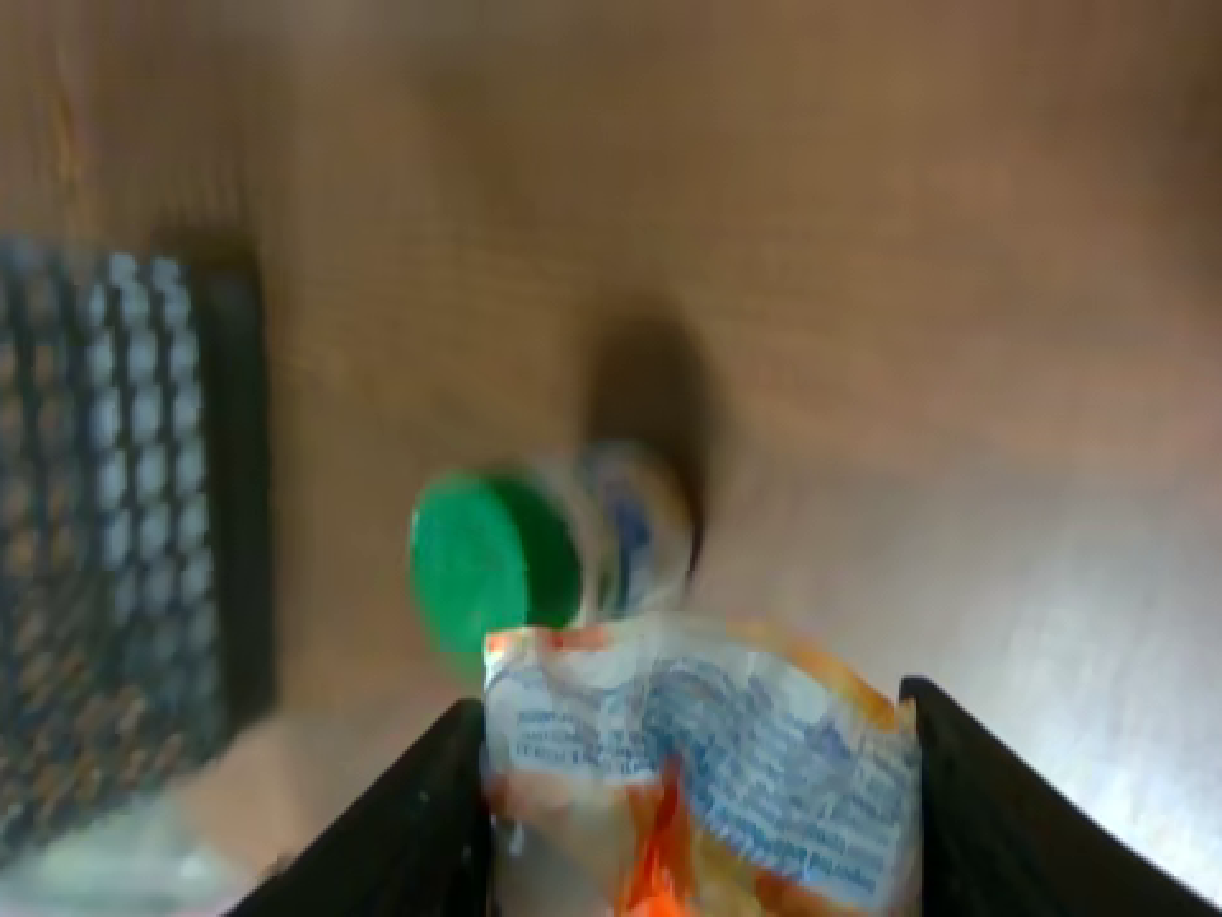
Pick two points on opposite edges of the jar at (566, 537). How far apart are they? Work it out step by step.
True size ~ 9.8 cm
Endpoints: (411, 577), (682, 508)
Size in pixels = sqrt((682 - 411)**2 + (577 - 508)**2) = 280 px
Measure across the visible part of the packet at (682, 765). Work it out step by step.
True size ~ 4.0 cm
Endpoints: (487, 765), (917, 765)
Size in pixels = 917 - 487 = 430 px
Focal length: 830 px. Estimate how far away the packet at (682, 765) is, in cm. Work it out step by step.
Depth = focal length * true size / size in pixels = 830 * 4.0 / 430 = 7.7 cm
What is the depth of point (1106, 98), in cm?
20.7
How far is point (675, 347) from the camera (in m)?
0.307
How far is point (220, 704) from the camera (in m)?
0.544
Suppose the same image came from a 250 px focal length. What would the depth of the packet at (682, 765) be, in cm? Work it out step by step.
Depth = focal length * true size / size in pixels = 250 * 4.0 / 430 = 2.3 cm
